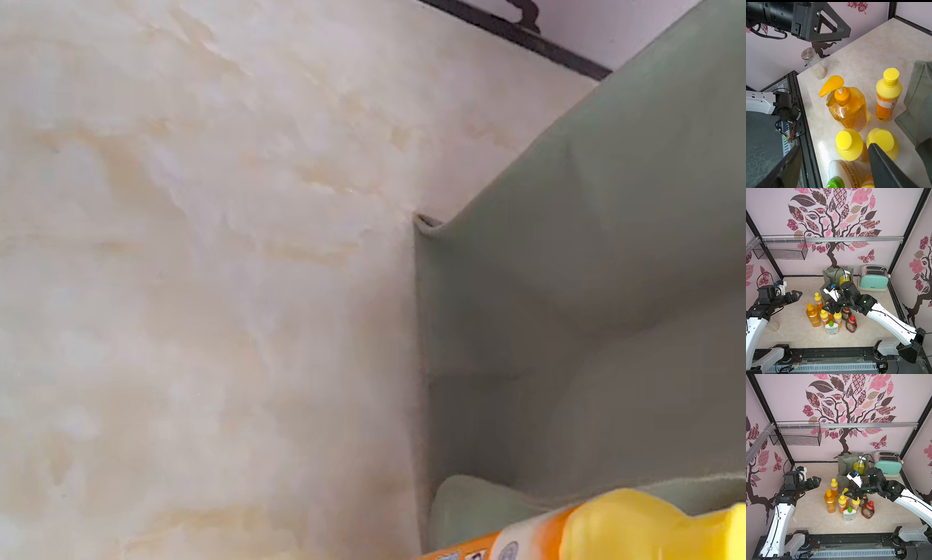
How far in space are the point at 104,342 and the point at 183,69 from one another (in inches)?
6.28

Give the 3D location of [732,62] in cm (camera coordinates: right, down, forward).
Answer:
(13.6, -7.6, 27.8)

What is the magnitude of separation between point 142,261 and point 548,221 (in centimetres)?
20.3

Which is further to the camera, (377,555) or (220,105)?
(220,105)

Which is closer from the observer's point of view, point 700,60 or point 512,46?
point 700,60

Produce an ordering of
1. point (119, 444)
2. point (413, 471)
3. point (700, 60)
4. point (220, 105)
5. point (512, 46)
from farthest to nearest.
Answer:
point (512, 46), point (220, 105), point (413, 471), point (119, 444), point (700, 60)

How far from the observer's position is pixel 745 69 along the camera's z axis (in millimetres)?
275

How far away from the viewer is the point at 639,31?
0.674 m

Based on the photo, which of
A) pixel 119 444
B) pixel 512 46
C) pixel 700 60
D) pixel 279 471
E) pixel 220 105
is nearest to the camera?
pixel 700 60

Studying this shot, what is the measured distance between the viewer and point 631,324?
0.363m

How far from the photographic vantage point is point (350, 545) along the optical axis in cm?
38.2

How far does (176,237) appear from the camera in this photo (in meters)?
0.412

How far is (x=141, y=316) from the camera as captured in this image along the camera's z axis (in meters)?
0.387

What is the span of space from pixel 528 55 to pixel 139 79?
11.96 inches

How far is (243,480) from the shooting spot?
373 millimetres

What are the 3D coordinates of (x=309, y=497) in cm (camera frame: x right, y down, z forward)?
(-3.0, 10.4, 38.3)

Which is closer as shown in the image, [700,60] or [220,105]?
[700,60]

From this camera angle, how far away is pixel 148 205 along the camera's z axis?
41.3 centimetres

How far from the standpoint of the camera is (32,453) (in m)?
0.342

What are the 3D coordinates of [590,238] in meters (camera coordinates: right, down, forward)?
(0.108, -0.018, 0.362)

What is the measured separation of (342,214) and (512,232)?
0.109 m

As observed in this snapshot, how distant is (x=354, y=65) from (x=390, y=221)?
0.105 metres

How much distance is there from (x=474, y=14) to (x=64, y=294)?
1.302 feet
